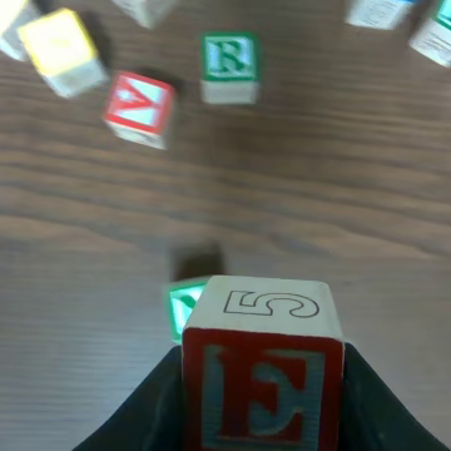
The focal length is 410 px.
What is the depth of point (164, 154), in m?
0.25
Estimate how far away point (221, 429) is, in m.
0.07
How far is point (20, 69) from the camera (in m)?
0.24
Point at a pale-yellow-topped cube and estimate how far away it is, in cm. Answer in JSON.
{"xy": [55, 38], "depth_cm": 21.5}
